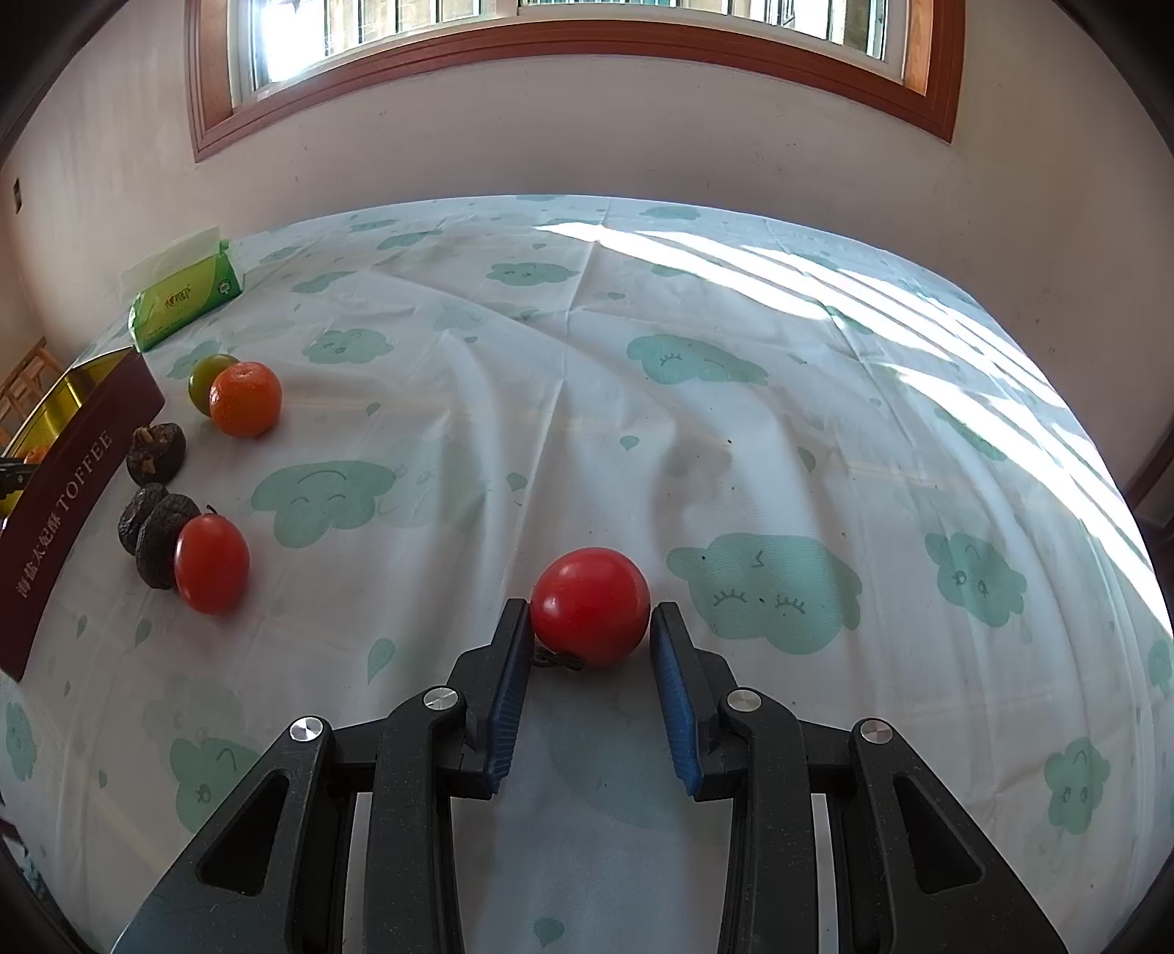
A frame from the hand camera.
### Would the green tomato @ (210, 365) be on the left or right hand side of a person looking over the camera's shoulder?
left

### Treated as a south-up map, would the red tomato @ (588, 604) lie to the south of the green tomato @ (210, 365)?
no

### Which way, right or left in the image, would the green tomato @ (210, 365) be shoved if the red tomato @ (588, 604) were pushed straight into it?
left

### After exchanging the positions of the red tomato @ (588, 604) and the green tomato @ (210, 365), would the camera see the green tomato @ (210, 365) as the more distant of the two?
no

